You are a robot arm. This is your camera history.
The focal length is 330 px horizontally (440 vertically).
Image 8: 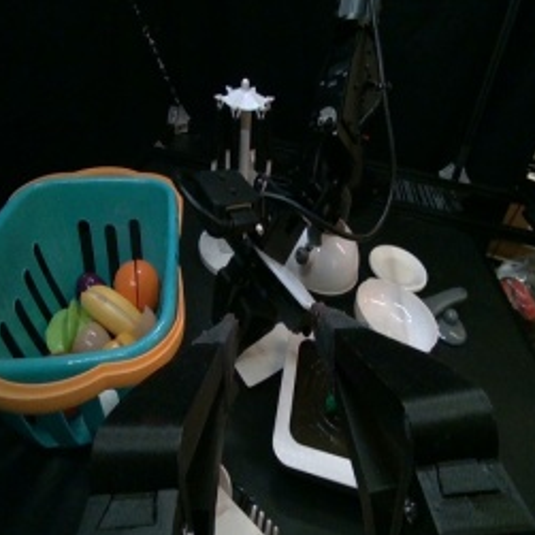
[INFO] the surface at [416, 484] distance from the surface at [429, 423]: 0.4 inches
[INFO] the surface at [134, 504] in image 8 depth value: 2.7 inches
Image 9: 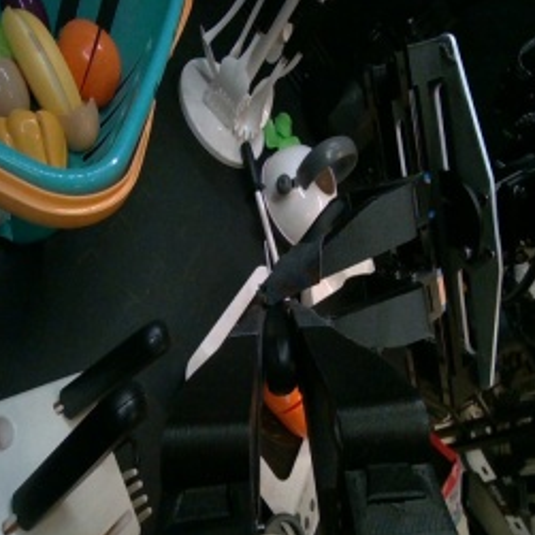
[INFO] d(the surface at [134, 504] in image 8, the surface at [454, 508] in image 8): 2.6 inches
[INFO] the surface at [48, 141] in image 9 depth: 9.9 inches
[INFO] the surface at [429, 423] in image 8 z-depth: 2.9 inches
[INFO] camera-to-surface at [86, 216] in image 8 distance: 16.1 inches
